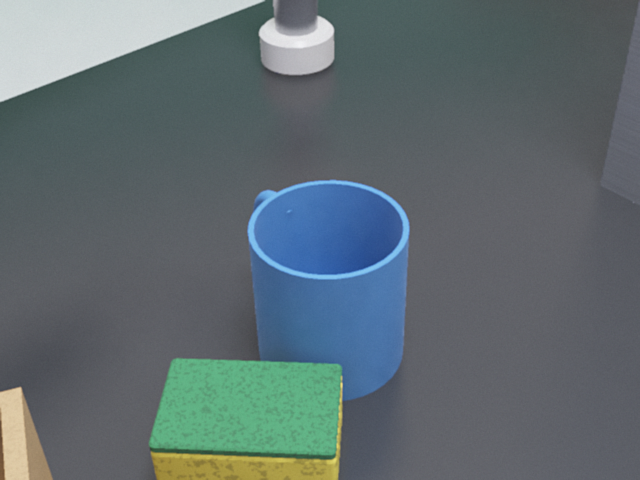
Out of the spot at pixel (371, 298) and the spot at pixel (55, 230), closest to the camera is the spot at pixel (371, 298).
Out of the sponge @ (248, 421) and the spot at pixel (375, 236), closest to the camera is the sponge @ (248, 421).
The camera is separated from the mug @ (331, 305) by 45.8 centimeters.
